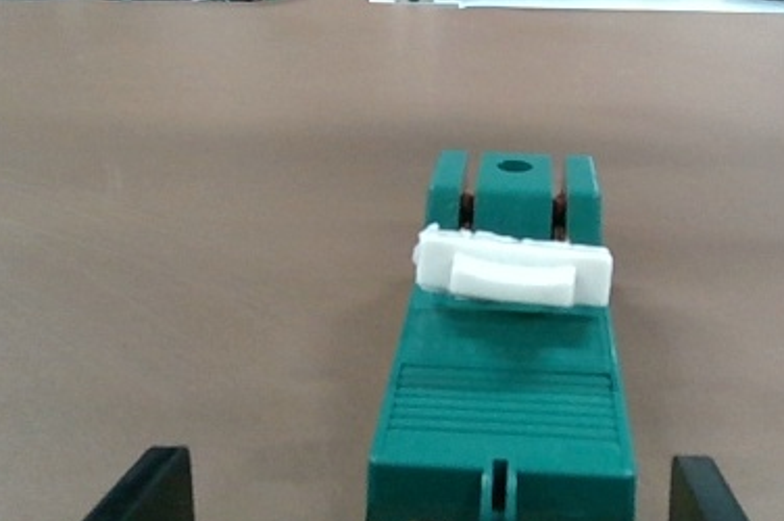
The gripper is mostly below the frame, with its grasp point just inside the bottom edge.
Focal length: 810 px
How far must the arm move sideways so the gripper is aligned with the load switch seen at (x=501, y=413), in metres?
right: 0.014

